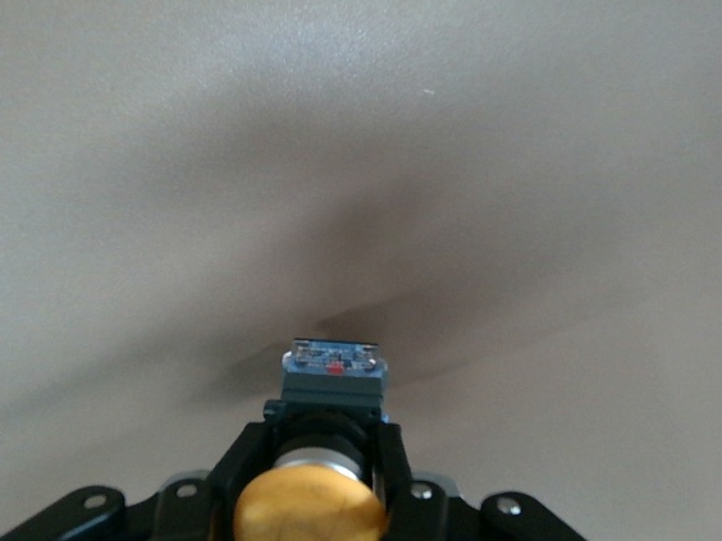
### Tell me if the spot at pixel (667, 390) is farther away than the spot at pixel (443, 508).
yes

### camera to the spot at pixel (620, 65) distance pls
about 6.7 inches

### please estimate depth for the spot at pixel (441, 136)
about 6.9 inches

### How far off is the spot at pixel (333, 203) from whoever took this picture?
about 7.1 inches

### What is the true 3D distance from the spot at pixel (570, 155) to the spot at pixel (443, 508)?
about 5.1 inches

